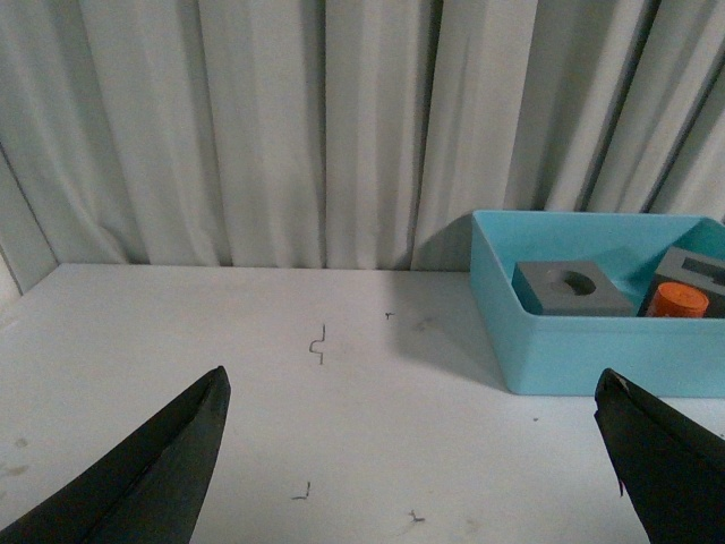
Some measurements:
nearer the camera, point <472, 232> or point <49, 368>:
point <49, 368>
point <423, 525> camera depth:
33.8 centimeters
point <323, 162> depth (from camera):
56.0 centimeters
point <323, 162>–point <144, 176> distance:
22.4 centimeters
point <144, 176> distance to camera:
56.1 centimeters
